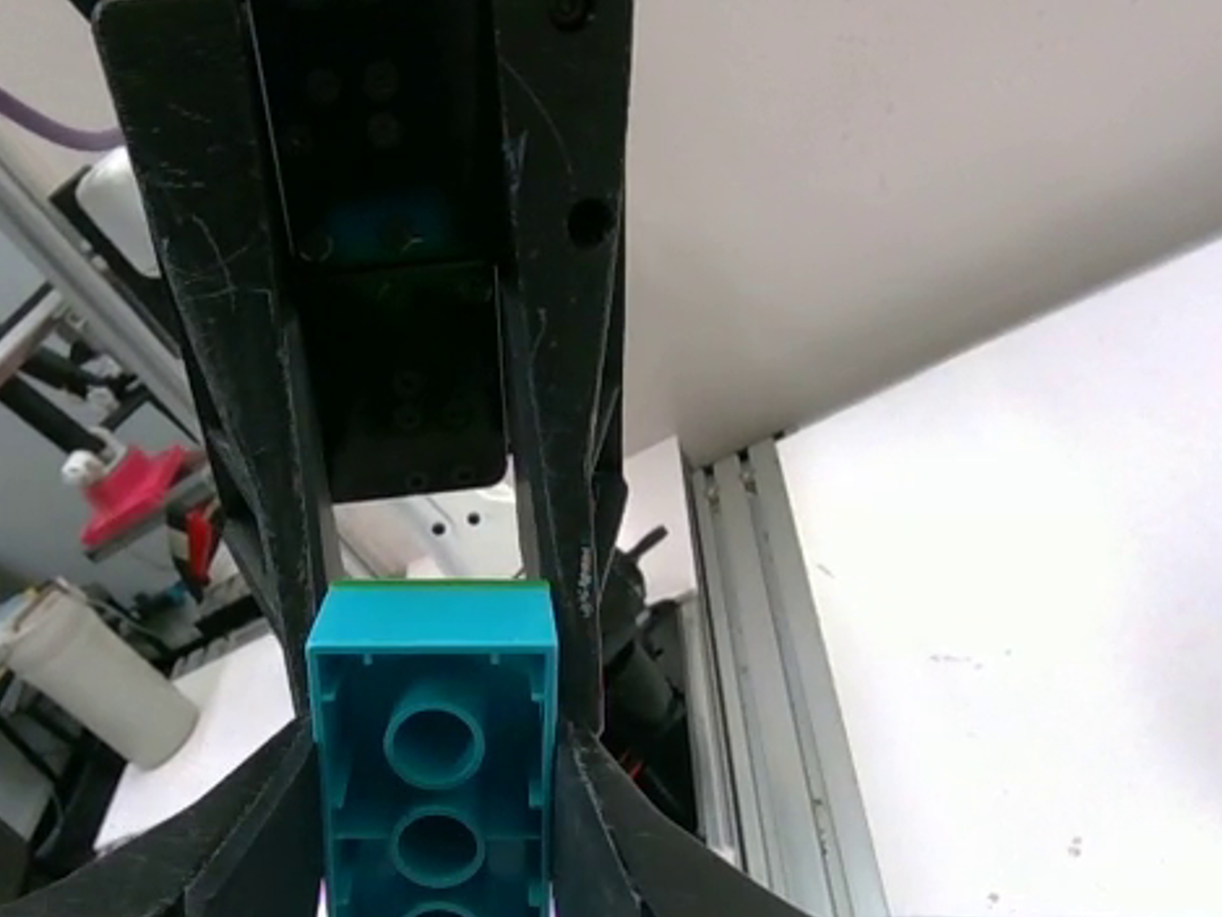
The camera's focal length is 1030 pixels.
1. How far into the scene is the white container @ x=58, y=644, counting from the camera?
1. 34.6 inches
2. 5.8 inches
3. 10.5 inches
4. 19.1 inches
1
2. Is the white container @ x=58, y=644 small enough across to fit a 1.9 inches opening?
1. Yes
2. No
2
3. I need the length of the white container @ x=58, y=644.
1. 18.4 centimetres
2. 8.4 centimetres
1
